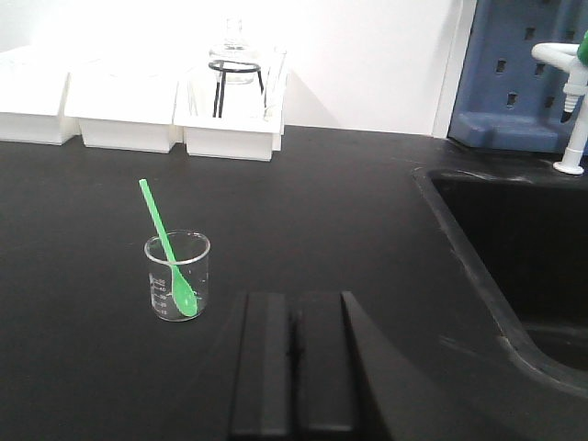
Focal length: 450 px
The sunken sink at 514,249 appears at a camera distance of 74.5 cm.
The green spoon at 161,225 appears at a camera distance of 37.5 cm.
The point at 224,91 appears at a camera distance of 69.4 cm.
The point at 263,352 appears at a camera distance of 8.9 cm.
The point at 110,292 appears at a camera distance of 39.2 cm.
